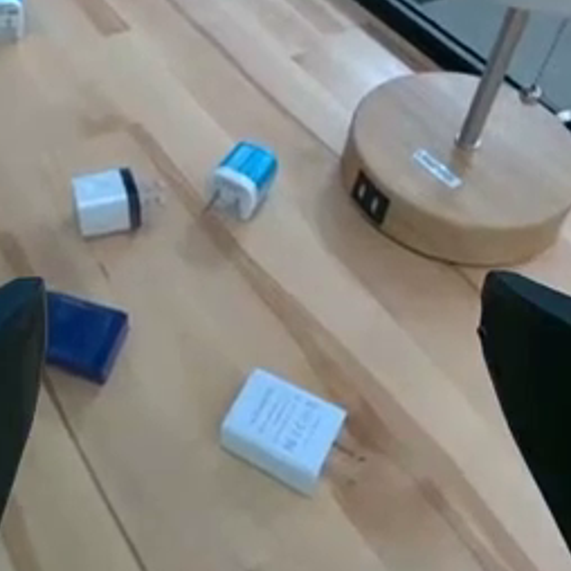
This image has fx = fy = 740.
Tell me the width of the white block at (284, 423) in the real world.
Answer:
4.5 centimetres
